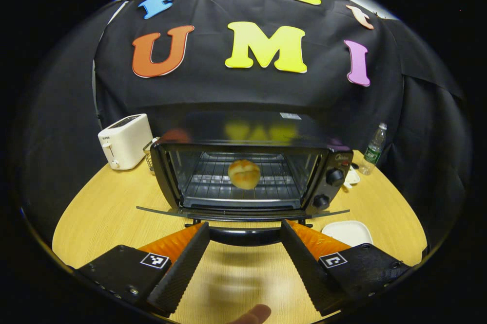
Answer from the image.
Which is closest to the camera between the white toaster and the round bun? Answer: the round bun
How much jaw opening does the round bun require? Roughly is fine. Don't use digits. Answer: sixty-four millimetres
